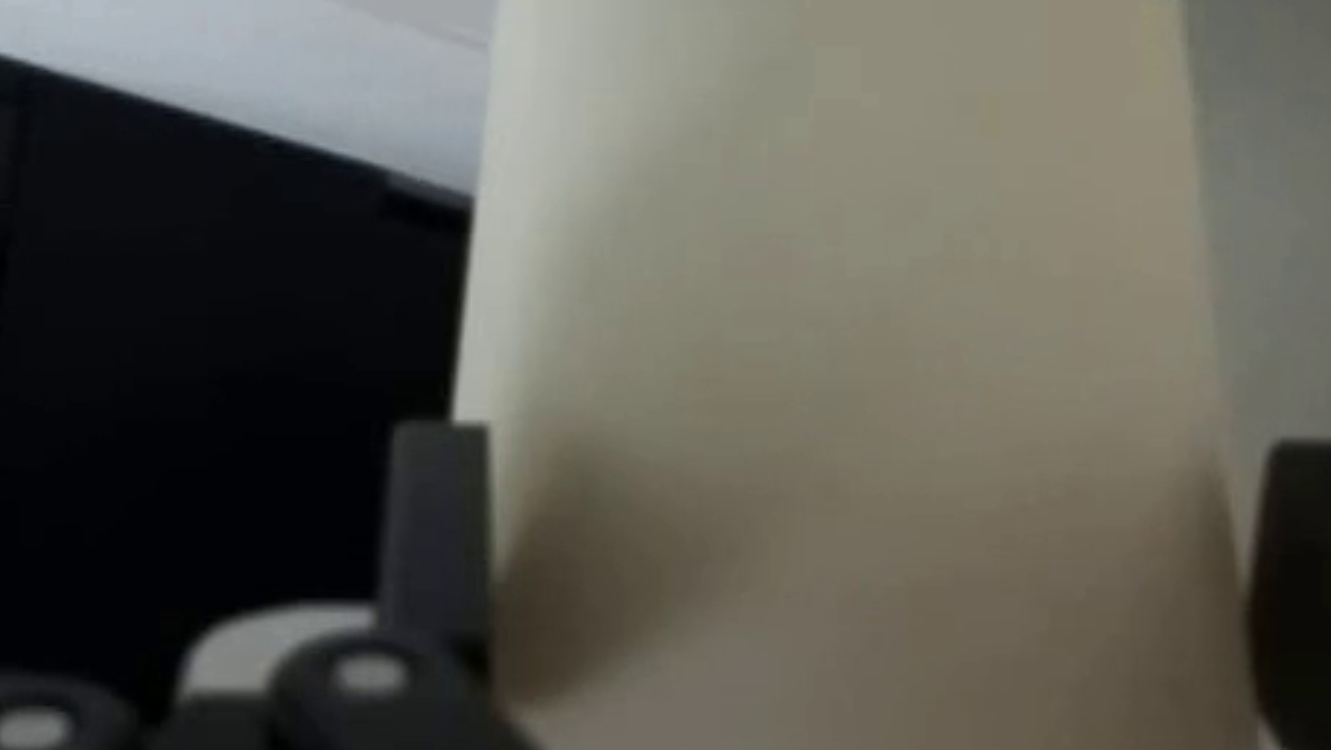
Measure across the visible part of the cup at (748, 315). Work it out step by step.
Physical size ≈ 6.3 cm
Edge pixels: (458, 348), (1210, 265)
Size in pixels = √((1210 - 458)² + (348 - 265)²) = 757 px
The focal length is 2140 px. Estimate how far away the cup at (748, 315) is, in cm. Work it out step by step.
Depth = focal length · physical size / size in pixels = 2140 · 6.3 / 757 = 17.8 cm
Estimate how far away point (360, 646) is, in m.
0.12
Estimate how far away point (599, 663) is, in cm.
15.6
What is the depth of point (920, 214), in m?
0.17
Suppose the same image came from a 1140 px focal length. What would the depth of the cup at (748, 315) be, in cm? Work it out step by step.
Depth = focal length · physical size / size in pixels = 1140 · 6.3 / 757 = 9.5 cm
